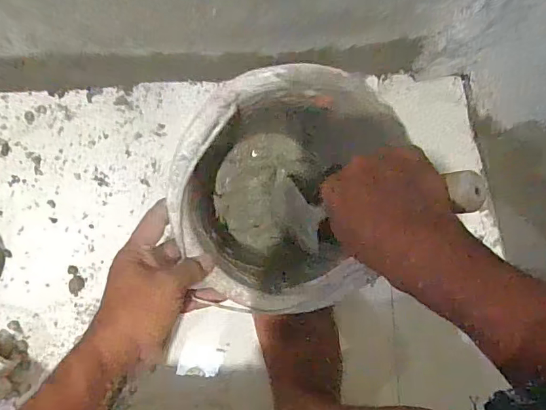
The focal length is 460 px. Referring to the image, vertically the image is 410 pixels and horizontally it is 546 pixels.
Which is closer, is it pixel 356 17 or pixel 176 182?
pixel 176 182

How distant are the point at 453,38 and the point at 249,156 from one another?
0.285 meters

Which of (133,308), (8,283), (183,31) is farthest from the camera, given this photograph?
(8,283)

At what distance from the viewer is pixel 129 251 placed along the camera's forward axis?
408 mm

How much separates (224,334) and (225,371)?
48 mm

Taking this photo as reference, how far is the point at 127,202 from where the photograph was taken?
62.2 centimetres

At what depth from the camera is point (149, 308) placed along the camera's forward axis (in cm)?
37.1

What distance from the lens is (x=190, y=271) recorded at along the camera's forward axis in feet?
1.334

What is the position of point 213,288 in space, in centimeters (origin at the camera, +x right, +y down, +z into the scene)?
(-6.0, 8.4, 45.7)

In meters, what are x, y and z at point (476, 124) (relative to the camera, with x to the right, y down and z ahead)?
(0.286, -0.112, 0.645)

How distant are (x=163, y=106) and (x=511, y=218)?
1.633 ft

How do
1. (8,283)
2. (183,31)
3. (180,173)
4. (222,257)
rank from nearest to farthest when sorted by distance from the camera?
1. (180,173)
2. (222,257)
3. (183,31)
4. (8,283)

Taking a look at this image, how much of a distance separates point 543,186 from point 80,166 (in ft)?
1.930

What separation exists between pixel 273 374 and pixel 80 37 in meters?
0.455

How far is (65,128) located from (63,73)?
0.235ft

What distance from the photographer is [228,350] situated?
59.8cm

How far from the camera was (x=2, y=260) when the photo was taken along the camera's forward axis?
59.5 centimetres

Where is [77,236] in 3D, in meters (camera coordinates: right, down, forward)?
(-0.260, 0.042, 0.609)

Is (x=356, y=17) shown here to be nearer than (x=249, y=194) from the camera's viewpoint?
Yes

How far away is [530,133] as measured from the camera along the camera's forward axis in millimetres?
552

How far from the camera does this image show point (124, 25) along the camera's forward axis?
51.6 cm

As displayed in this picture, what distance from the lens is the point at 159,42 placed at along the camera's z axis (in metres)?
0.551

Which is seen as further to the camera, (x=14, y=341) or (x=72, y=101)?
(x=72, y=101)
